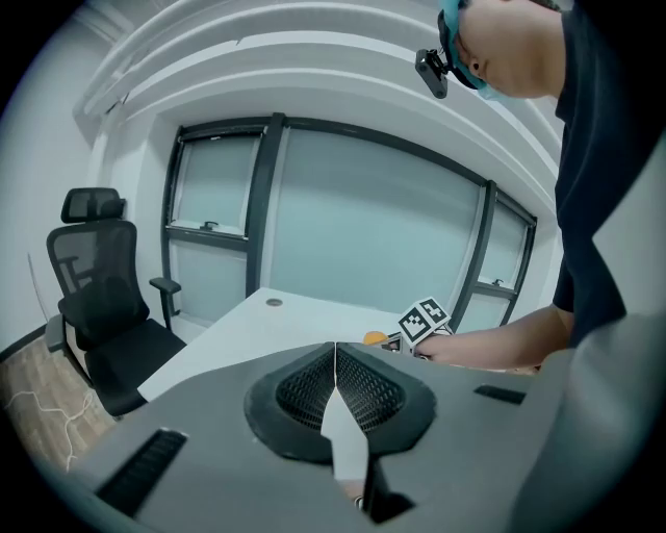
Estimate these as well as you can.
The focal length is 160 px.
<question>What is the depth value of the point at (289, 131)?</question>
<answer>~86.9 cm.</answer>
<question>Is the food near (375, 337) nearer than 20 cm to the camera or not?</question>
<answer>No.</answer>
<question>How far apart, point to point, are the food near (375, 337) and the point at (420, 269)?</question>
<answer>~91.1 cm.</answer>
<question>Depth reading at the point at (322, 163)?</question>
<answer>~93.9 cm.</answer>
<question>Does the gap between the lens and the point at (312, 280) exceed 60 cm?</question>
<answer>Yes.</answer>
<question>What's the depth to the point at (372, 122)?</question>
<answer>~75.5 cm.</answer>
